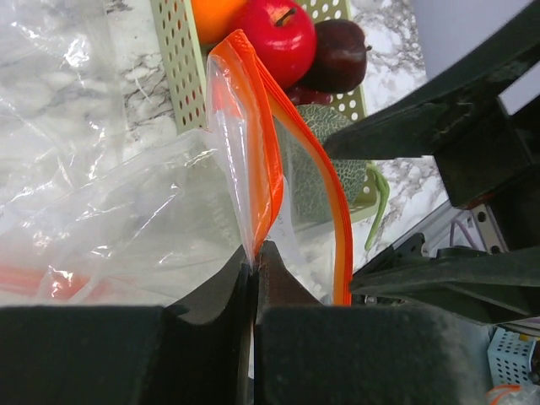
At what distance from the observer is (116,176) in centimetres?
29.1

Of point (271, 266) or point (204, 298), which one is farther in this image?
point (271, 266)

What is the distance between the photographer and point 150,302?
30.3 centimetres

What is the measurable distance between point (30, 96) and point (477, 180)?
31.8cm

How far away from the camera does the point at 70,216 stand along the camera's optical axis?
26.8cm

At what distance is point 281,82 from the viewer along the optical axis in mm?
298

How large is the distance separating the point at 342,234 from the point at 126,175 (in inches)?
8.31

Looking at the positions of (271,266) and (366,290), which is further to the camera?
(366,290)

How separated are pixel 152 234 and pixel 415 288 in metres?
0.24

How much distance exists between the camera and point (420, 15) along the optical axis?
64.3 centimetres

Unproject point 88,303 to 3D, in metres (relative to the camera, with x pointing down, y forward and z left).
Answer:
(0.080, 0.272, 0.154)

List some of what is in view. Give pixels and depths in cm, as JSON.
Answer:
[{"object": "dark red fruit", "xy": [339, 55], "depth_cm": 31.6}, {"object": "red apple", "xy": [283, 38], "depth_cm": 27.3}, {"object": "netted melon", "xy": [308, 179], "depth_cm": 29.5}]

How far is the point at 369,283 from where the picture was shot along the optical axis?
0.14 meters

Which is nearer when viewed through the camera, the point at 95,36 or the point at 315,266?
the point at 95,36

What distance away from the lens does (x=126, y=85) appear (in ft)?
0.98

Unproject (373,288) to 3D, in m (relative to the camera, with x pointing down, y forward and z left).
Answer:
(0.035, 0.142, -0.043)

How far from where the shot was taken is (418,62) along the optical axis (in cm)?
63.1

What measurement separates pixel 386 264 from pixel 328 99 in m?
0.29
